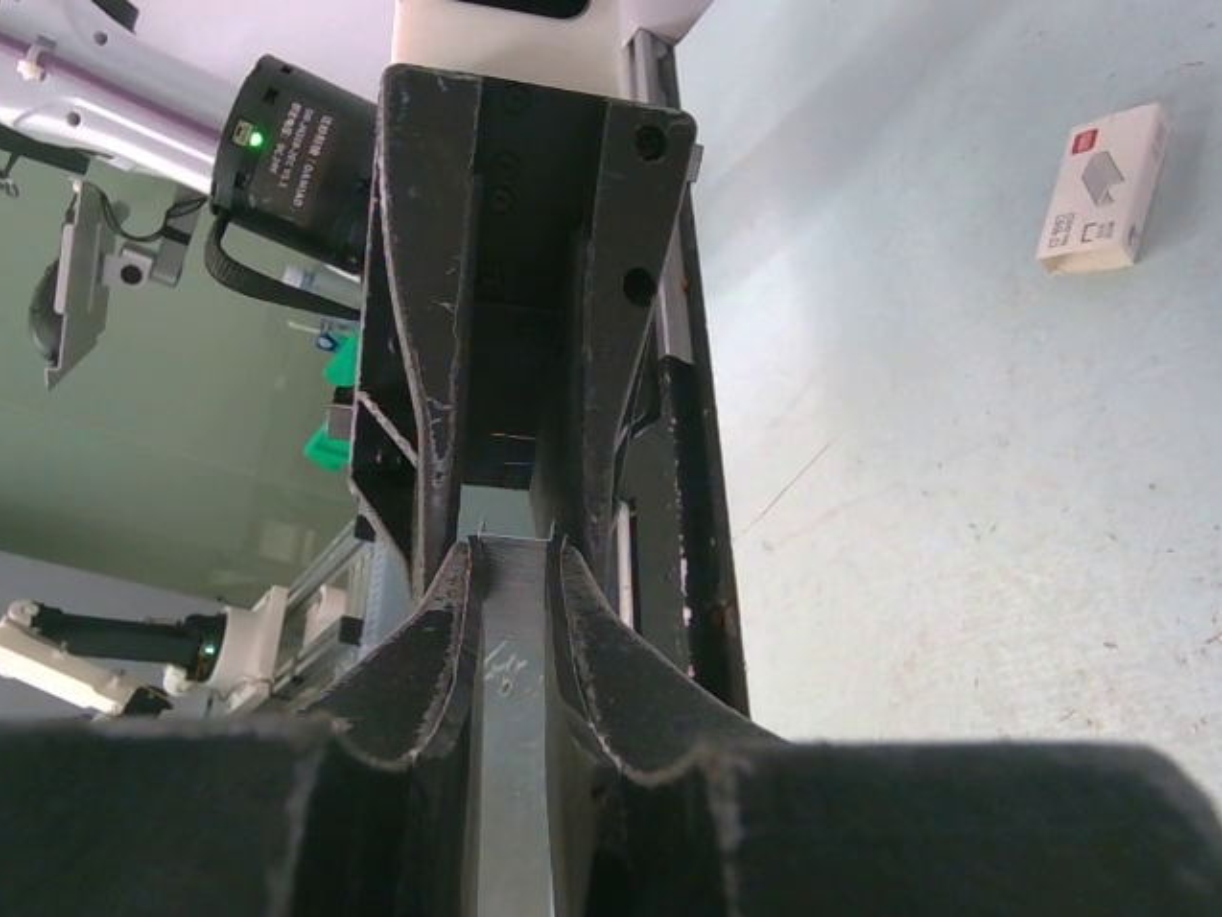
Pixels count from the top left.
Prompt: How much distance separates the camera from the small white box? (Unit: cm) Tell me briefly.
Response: 29.3cm, roughly.

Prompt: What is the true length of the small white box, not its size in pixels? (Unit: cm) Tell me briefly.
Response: Probably 5.8cm.

